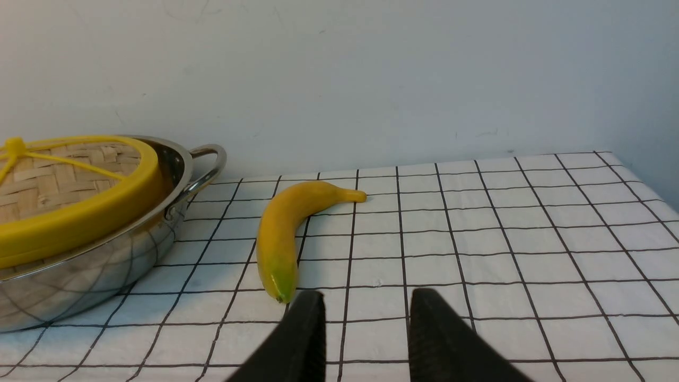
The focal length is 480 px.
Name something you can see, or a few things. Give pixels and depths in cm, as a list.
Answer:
- lid (69,211): 33.9 cm
- pot (79,281): 35.6 cm

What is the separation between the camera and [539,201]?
0.452 meters

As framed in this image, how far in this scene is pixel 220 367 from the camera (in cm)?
31.5

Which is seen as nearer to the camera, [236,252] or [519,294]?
[519,294]

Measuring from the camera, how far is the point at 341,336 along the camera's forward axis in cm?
32.7

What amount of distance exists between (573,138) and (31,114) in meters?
0.617

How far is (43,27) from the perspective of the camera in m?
0.505

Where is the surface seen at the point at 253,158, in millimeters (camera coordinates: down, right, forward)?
(-49, -114, 572)

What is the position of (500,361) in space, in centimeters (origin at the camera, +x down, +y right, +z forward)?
(2.8, 2.6, 8.2)

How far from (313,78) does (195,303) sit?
0.264 m

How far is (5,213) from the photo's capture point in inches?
17.01

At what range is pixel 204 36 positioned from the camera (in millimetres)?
498

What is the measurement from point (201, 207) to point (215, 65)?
0.499 feet

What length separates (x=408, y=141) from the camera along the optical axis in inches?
21.46

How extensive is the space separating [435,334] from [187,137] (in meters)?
0.525

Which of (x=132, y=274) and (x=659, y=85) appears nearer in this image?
(x=132, y=274)

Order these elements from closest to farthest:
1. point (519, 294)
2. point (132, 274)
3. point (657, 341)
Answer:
point (657, 341)
point (519, 294)
point (132, 274)

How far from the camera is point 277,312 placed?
0.355 metres
